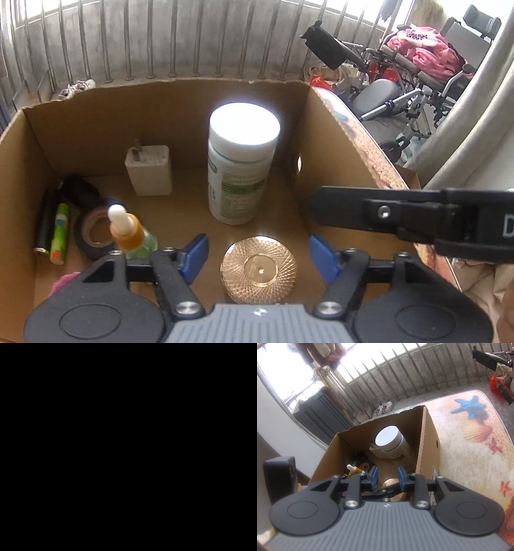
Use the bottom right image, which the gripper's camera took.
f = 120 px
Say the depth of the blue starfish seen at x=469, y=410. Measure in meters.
0.301
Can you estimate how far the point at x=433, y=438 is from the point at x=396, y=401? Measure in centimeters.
185.7
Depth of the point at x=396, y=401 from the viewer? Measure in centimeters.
192.5
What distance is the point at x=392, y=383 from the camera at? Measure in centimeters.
170.7
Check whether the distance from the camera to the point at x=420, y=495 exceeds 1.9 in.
Yes.
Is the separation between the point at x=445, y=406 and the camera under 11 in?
No.
